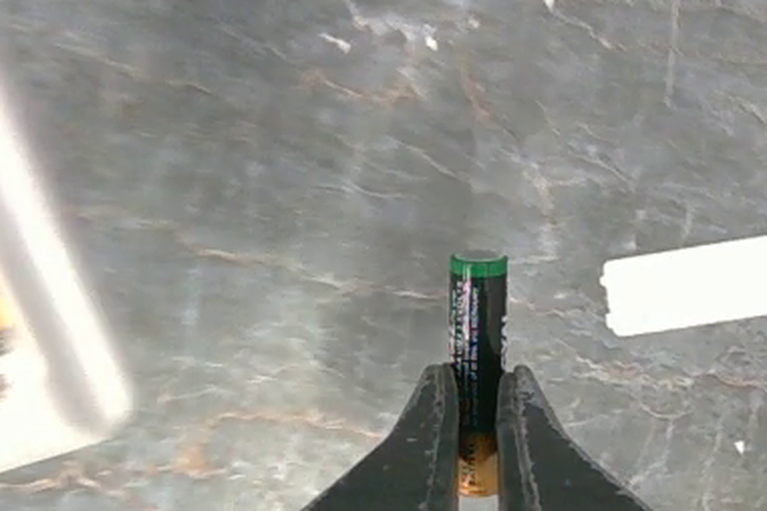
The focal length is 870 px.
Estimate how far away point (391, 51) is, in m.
0.298
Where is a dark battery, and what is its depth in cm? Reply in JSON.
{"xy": [474, 266], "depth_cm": 14.2}
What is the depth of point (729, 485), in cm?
26.8
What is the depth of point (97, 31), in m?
0.318
